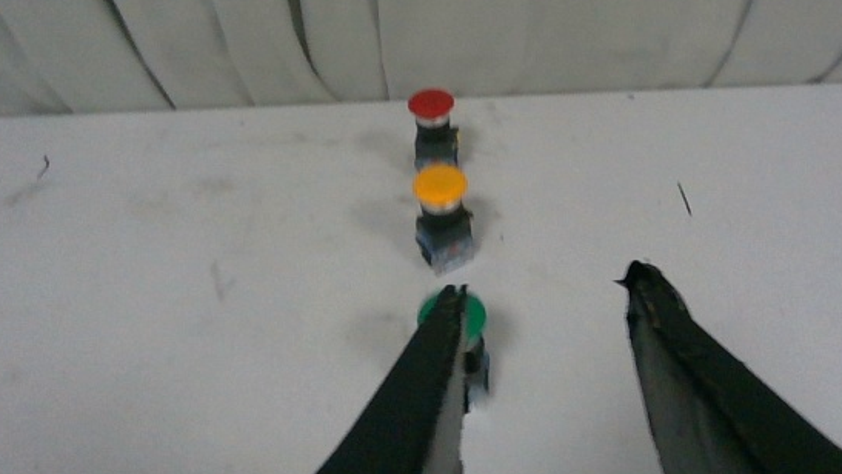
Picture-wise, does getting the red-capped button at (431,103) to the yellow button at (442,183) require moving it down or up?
down

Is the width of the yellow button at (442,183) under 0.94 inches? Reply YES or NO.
NO

